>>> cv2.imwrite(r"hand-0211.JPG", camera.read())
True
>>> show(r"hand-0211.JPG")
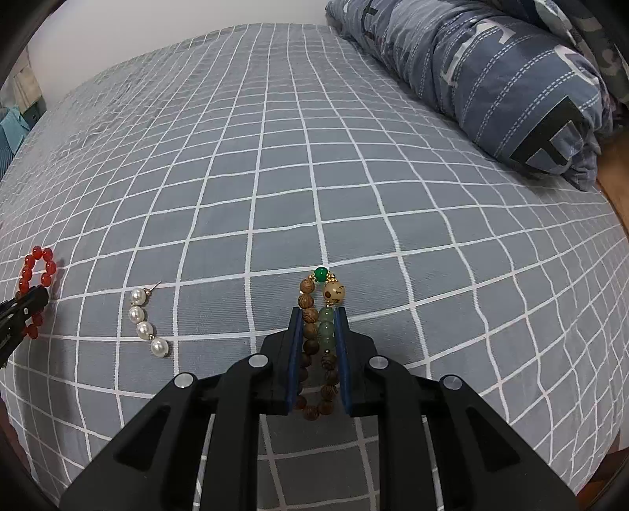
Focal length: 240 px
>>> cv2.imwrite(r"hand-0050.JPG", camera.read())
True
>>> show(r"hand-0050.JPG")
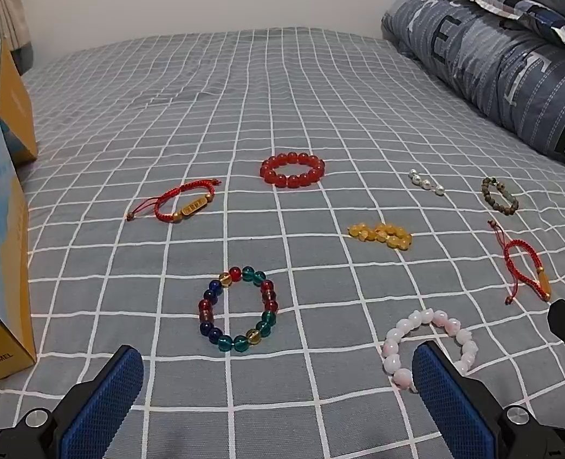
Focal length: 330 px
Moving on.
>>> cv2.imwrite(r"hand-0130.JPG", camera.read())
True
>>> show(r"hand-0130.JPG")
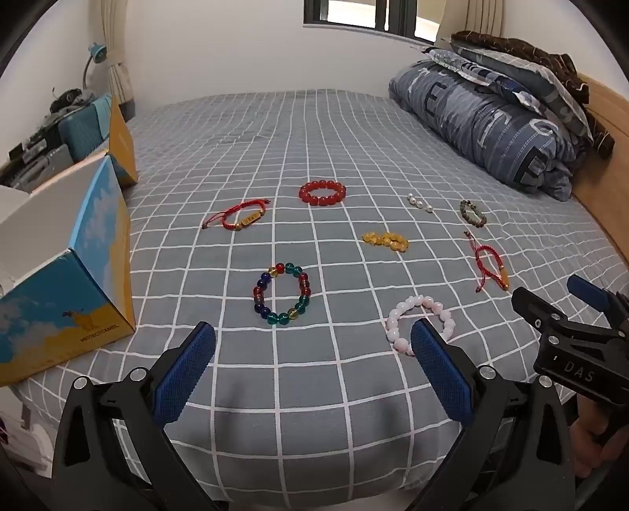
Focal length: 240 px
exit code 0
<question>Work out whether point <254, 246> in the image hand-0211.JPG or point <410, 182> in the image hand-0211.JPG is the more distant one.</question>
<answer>Point <410, 182> in the image hand-0211.JPG</answer>
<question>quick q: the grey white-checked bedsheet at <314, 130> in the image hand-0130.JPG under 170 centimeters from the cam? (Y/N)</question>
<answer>Y</answer>
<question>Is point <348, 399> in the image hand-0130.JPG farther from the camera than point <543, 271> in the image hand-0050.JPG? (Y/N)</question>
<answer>N</answer>
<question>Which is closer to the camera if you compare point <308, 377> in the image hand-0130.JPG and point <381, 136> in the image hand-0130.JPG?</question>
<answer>Point <308, 377> in the image hand-0130.JPG</answer>
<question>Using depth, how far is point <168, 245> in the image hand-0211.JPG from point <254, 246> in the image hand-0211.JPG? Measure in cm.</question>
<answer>Approx. 7.1 centimeters</answer>
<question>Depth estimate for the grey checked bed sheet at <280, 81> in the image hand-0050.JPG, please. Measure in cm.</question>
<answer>Approx. 74.7 centimeters</answer>
